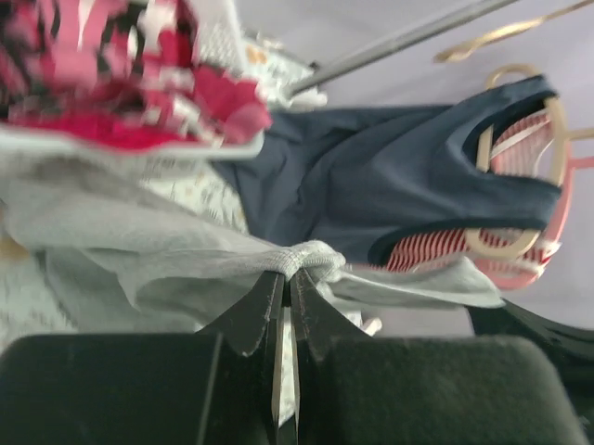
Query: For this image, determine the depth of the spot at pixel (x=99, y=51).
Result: 40 cm
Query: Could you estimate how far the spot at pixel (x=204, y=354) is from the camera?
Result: 4 cm
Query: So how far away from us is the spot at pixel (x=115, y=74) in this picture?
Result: 41 cm
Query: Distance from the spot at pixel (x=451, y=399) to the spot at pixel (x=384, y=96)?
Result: 94 cm
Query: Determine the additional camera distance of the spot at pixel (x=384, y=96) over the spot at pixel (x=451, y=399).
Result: 85 cm
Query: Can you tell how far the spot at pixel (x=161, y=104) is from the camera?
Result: 32 cm
